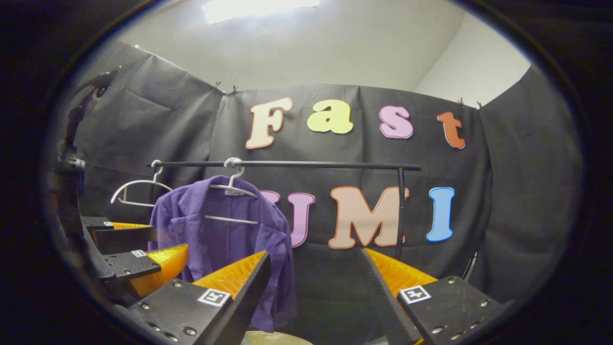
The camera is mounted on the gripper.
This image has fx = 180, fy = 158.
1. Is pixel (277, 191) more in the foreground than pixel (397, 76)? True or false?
true
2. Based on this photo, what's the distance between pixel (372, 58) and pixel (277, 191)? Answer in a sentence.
Measured in 3D, the distance from pixel (372, 58) to pixel (277, 191) is 165.7 cm.
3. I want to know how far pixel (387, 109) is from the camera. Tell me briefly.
Pixel (387, 109) is at a depth of 82.5 cm.
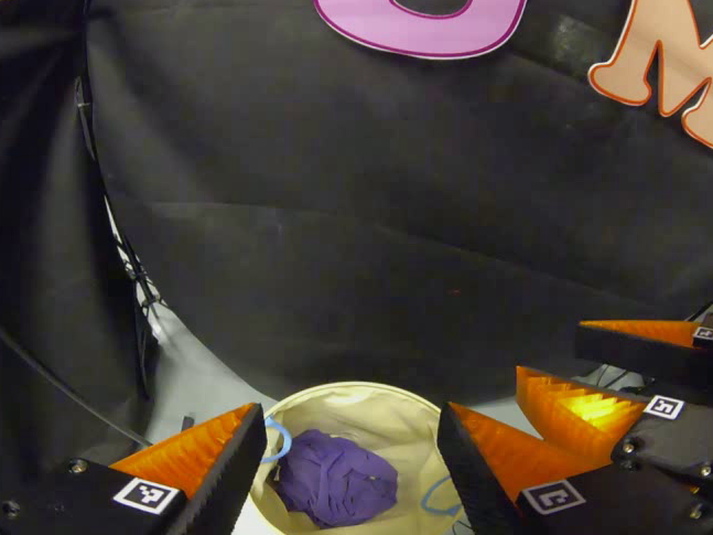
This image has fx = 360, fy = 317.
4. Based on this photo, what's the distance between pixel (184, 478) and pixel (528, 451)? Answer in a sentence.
Measured in 3D, the distance from pixel (184, 478) to pixel (528, 451) is 10.6 cm.
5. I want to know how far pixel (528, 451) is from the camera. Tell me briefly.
Pixel (528, 451) is at a depth of 9.1 cm.
